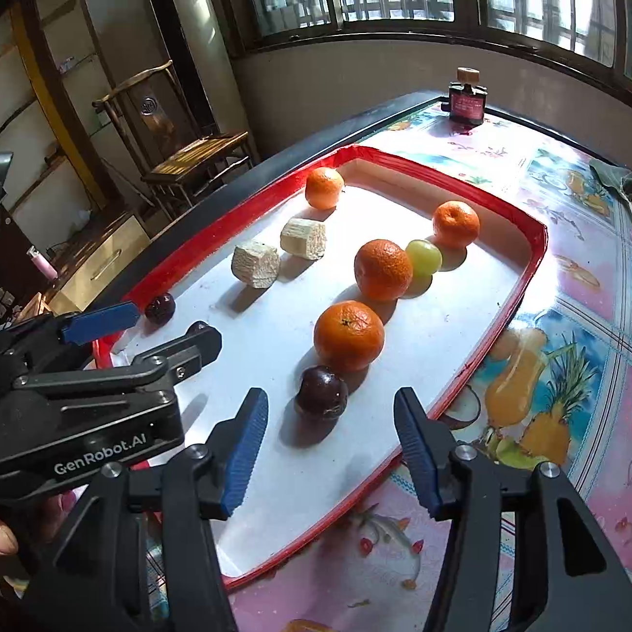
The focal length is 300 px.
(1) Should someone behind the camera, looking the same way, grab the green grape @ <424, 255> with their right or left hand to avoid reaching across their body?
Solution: Right
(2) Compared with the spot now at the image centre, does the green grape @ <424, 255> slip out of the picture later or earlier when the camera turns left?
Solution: Earlier
